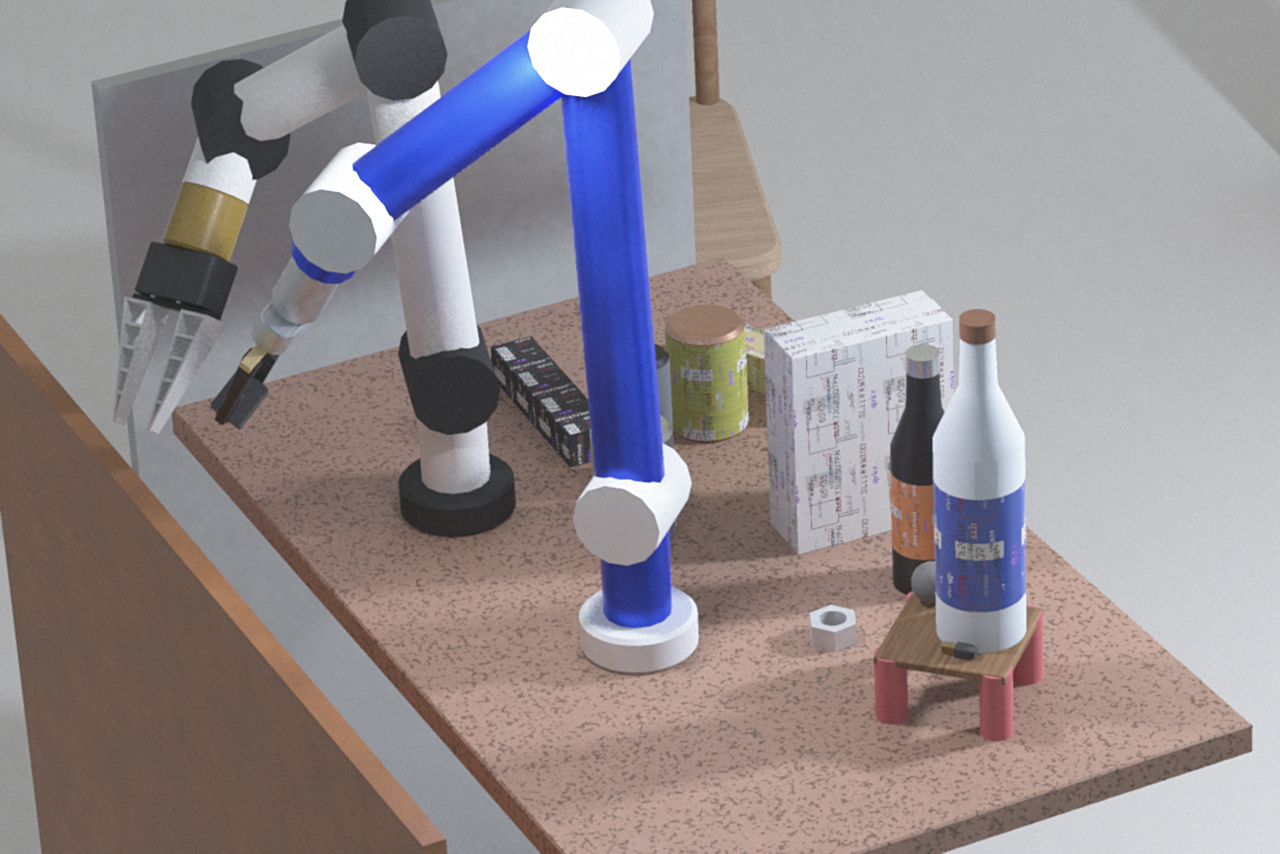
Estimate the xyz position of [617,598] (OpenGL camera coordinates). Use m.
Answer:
(-0.019, -0.148, -4.537)

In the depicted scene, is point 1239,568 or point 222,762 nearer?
point 222,762

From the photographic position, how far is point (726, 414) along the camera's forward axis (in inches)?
191.78

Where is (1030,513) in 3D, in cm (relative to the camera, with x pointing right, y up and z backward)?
(45.9, -10.2, -619.9)

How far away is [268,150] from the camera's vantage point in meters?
4.704

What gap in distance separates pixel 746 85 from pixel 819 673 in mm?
2758

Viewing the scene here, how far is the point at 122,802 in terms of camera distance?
4839mm

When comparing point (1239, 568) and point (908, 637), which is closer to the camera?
point (908, 637)

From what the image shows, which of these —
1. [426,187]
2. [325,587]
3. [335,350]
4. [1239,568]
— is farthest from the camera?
[1239,568]

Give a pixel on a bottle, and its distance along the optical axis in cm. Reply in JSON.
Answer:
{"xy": [979, 502], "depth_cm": 436.2}

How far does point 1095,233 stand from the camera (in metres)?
6.796

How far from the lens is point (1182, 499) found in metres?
6.212

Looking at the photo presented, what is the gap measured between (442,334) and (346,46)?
0.931 ft

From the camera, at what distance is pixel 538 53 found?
4277 mm

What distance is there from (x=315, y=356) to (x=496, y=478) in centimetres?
42.0

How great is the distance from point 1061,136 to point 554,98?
2806 mm

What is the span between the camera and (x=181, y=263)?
469.7 cm

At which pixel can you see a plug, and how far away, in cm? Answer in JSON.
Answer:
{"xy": [960, 650], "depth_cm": 442.4}

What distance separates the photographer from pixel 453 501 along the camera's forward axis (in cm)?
474.5
